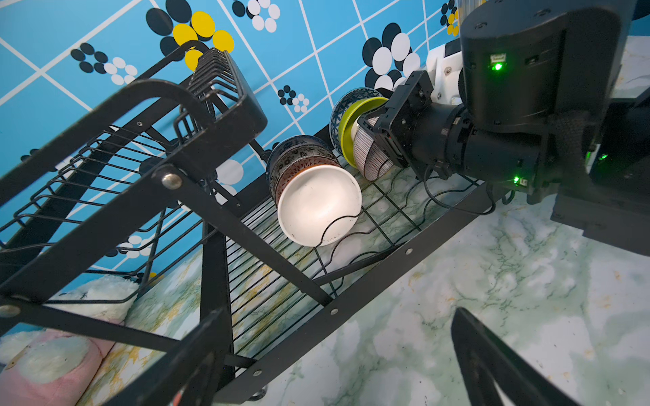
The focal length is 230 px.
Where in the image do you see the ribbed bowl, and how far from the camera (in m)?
(369, 158), 0.316 m

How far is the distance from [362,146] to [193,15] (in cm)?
33.7

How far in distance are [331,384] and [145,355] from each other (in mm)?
351

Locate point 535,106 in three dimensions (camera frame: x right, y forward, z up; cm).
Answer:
(11.2, 12.9, 4.5)

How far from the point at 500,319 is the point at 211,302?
34.8 cm

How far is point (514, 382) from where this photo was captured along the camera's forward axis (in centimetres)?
6.2

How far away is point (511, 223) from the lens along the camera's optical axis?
262 mm

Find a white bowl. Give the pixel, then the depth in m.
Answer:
(317, 207), 0.355 m

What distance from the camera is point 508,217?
10.54 inches

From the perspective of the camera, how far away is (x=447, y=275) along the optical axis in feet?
0.848

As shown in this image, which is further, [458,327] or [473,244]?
[473,244]

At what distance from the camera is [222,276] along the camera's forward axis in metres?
0.374

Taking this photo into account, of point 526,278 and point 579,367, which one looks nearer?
point 579,367

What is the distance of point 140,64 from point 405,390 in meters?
0.542

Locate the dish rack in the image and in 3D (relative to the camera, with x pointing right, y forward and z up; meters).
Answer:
[369, 278], at (0.034, 0.229, -0.082)

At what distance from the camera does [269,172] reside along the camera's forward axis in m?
0.344

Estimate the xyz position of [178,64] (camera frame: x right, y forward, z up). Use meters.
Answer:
(-0.264, 0.379, 0.199)

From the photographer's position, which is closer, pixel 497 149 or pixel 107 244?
pixel 107 244

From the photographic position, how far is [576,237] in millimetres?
229

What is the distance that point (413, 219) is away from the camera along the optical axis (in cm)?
31.6
